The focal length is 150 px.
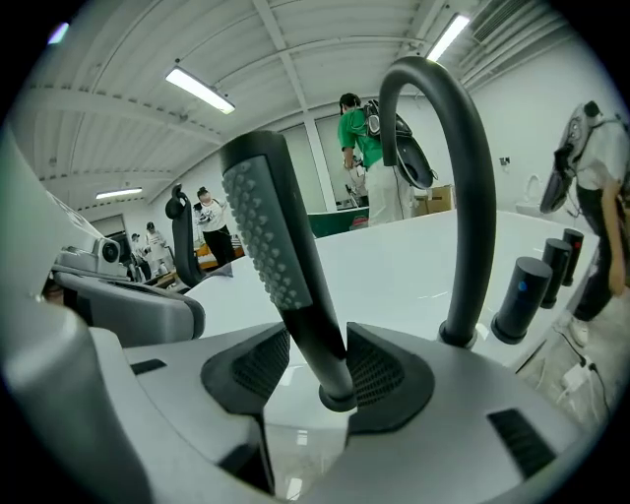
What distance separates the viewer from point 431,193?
79.30 inches

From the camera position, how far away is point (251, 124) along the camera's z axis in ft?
7.96

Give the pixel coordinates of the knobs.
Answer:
[520,294]

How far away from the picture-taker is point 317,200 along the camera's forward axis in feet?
10.51

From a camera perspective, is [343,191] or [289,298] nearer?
[289,298]

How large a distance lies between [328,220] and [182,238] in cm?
208.6

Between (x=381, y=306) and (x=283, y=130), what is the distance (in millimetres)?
3731

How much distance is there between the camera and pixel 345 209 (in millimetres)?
3277

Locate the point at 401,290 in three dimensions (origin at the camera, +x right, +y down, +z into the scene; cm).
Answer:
(44.4, 20.7, 71.4)

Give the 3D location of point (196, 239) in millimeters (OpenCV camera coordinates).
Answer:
(-3314, -331, 3420)

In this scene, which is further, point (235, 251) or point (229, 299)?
point (235, 251)

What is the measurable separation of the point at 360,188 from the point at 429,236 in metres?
2.70

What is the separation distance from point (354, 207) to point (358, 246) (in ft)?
8.92

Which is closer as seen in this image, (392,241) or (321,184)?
(392,241)

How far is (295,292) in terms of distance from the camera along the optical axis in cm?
6.9

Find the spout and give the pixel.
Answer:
(462, 198)

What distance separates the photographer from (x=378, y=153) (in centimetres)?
100.9

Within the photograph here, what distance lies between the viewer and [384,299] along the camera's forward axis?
0.71 meters

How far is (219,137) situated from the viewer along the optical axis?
245.3 centimetres
